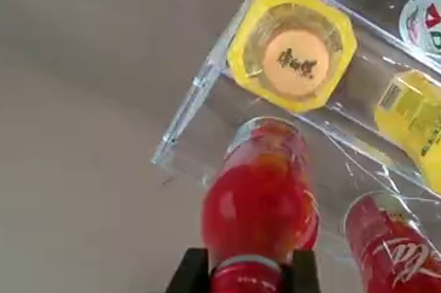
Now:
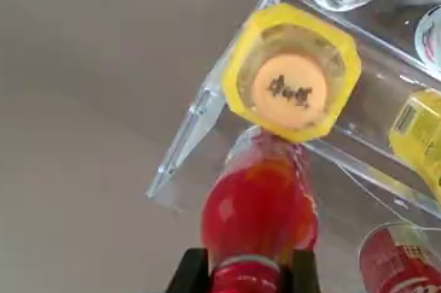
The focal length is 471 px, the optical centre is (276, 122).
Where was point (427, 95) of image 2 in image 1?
[410, 75]
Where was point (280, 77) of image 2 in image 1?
[288, 50]
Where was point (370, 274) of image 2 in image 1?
[356, 235]
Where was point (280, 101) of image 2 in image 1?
[288, 72]
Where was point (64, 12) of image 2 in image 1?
out of view
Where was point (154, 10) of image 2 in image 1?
out of view
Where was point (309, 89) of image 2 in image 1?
[314, 62]
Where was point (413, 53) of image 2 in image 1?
[398, 36]
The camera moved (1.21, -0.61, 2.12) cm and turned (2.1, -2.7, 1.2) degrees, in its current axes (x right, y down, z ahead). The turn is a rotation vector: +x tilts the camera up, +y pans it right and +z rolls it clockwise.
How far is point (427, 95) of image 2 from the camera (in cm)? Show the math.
Same point in image 1: (410, 75)
Lens distortion: small
With the camera's turn undone = (410, 75) rotated by (-2.1, 2.7, -1.2) degrees = (433, 89)
Disparity in x = 433 - 427 = 6 px, too small to triangulate
Depth ≈ 37.1 cm
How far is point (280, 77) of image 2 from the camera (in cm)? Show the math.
Same point in image 1: (288, 50)
Lens distortion: small
With the camera's turn undone = (288, 50) rotated by (-2.1, 2.7, -1.2) degrees = (309, 67)
Disparity in x = 309 - 280 = 29 px
Pixels from centre = 309 - 276 = 33 px
Depth = (focal length * move right - pixels from centre * move ahead) / disparity = (471 * 1.21 - 33 * 2.12) / 29 = (569.91 - 69.96) / 29 = 499.95 / 29 = 17.2 cm
